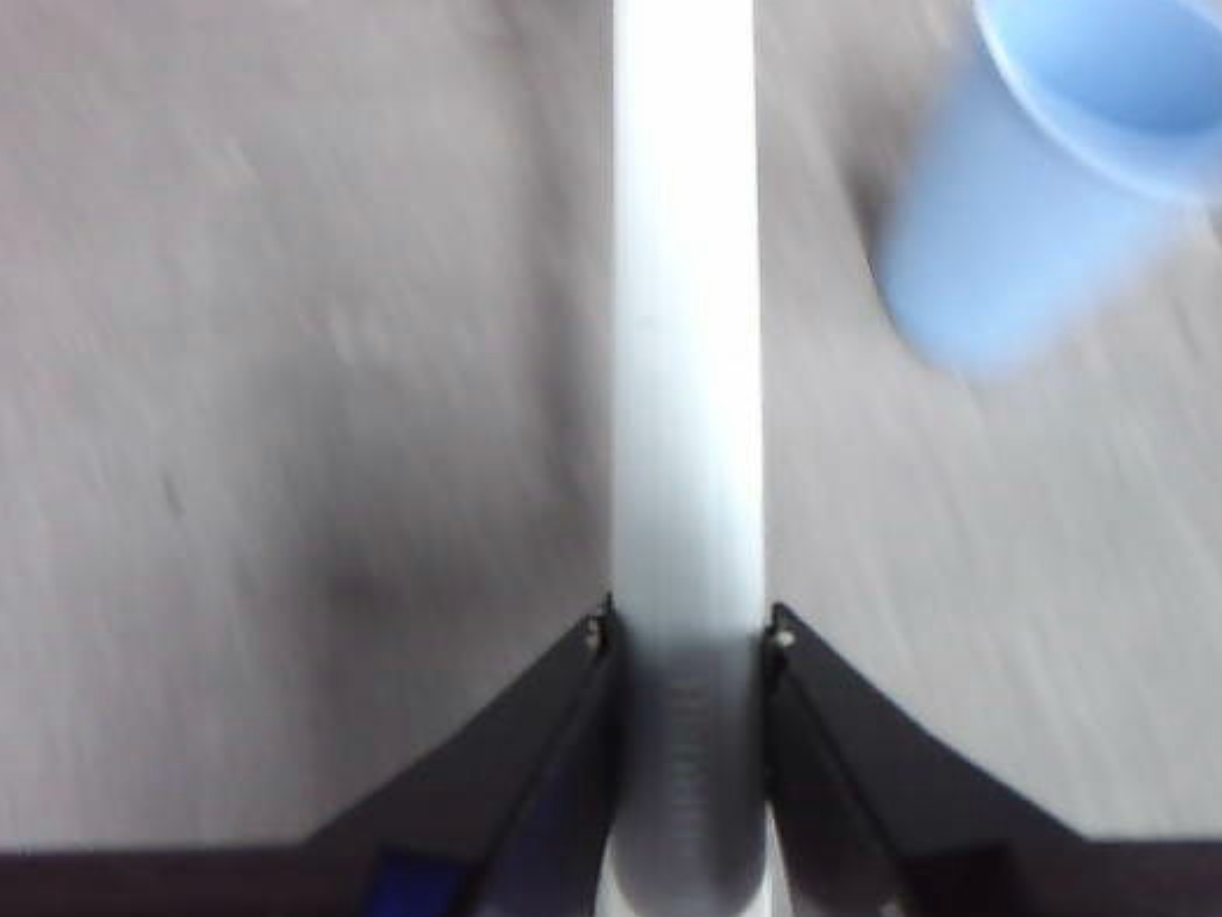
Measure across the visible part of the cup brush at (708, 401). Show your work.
Physical span ~ 1.7 cm
Endpoints: (612, 402), (762, 401)
Span in pixels = sqrt((762 - 612)**2 + (402 - 401)**2) = 150 px
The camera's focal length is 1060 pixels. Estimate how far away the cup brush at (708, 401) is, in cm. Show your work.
Distance = focal length * physical span / span in pixels = 1060 * 1.7 / 150 = 12.0 cm
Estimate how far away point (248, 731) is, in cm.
25.4
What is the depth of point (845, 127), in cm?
40.3
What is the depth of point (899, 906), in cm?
7.8
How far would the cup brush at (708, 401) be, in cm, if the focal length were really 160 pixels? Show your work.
Distance = focal length * physical span / span in pixels = 160 * 1.7 / 150 = 1.8 cm
